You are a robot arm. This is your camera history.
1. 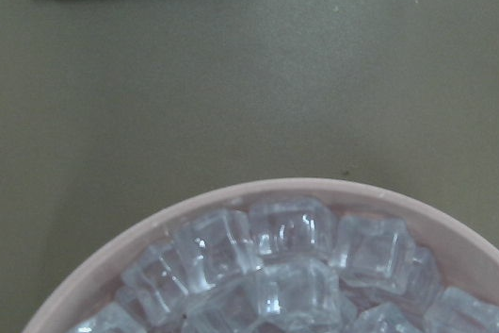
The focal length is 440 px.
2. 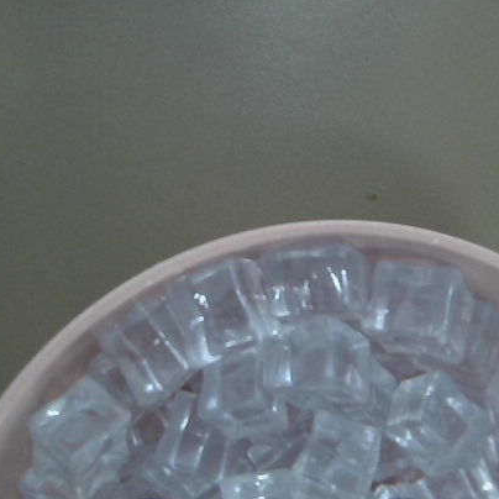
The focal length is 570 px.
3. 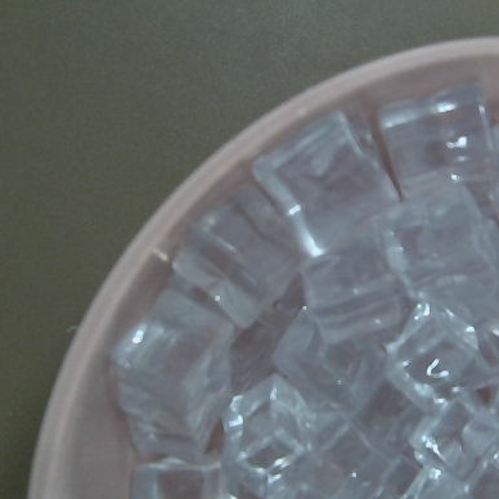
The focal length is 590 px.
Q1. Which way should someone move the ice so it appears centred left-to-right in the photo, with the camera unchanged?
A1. Left.

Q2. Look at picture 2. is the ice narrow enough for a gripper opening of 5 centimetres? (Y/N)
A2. Y.

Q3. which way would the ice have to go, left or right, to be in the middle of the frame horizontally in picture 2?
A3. Left.

